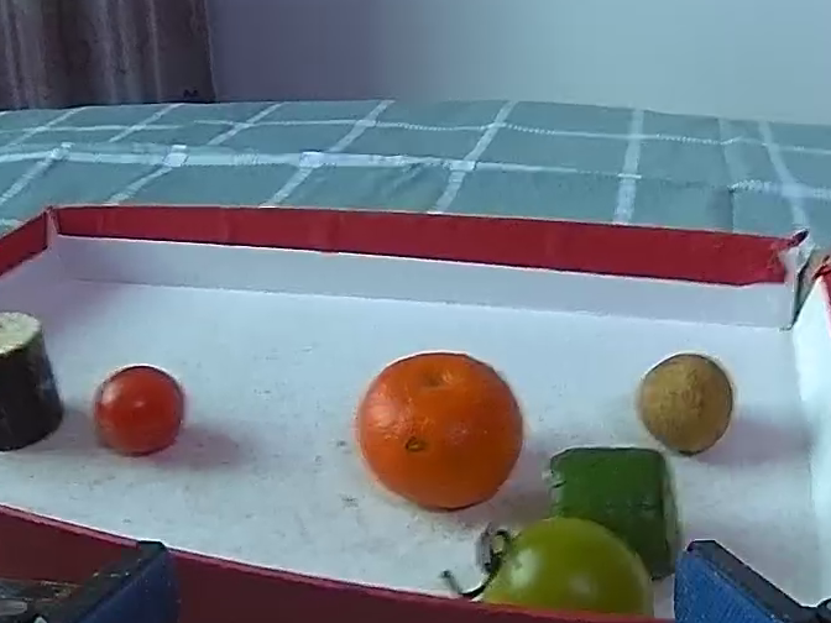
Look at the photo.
Is the orange located at (440, 417) small enough across to fit between gripper fingers set to 9 cm? Return a boolean.
True
To get to the small brown fruit located at (688, 394) in this view, which way must the orange located at (440, 417) slide, left or right?
Right
If the robot picked up the dark cylindrical chunk, would it need to carry it left or right to reach the small brown fruit located at (688, 394)?
Right
